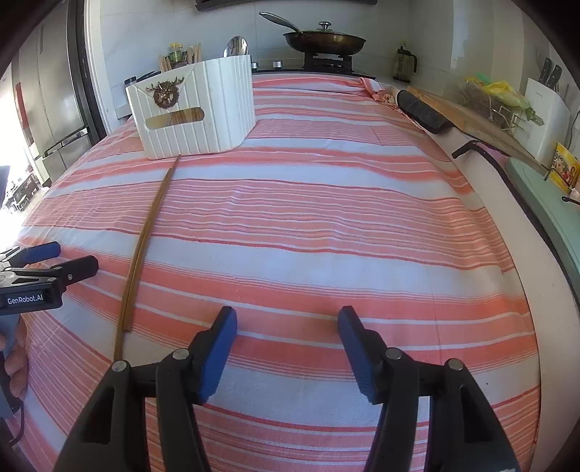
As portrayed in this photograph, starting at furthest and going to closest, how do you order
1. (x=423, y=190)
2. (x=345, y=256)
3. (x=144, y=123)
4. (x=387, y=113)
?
(x=387, y=113) → (x=144, y=123) → (x=423, y=190) → (x=345, y=256)

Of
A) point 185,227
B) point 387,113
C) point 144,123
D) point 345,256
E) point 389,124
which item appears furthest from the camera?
point 387,113

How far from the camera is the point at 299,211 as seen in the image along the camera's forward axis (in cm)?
18.0

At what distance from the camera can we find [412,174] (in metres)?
0.212

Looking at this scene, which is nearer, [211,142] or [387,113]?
[211,142]

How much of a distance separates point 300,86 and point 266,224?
551 mm

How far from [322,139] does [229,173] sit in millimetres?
134

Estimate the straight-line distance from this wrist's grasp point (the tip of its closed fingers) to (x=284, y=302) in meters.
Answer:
0.006

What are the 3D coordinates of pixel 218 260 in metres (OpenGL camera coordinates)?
(-0.048, -0.006, -0.151)

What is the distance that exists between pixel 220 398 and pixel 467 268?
0.193 m

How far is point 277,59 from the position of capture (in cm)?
85.8

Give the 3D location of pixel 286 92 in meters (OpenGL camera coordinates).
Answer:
(0.000, 0.428, -0.493)

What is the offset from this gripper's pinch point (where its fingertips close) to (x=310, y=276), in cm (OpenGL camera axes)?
(1.4, 2.0, -1.2)

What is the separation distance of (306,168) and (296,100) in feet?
1.078

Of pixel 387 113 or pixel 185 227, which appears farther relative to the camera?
pixel 387 113

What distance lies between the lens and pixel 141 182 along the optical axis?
23.0 cm

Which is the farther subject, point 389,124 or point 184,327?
point 389,124

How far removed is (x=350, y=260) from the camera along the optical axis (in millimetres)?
147

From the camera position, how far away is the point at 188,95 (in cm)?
19.6

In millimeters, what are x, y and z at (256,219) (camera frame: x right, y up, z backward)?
(-24, 25, -176)

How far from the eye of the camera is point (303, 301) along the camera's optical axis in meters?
0.130

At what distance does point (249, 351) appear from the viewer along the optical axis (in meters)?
0.111

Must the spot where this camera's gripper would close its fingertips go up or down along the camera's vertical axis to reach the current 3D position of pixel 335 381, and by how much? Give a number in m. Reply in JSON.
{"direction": "down", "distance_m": 0.031}

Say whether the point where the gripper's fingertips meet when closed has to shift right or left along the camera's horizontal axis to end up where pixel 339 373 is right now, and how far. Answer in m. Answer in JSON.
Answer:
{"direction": "right", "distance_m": 0.027}

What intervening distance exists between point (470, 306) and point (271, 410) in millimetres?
146

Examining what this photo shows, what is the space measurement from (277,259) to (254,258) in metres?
0.016

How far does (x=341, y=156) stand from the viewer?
238mm
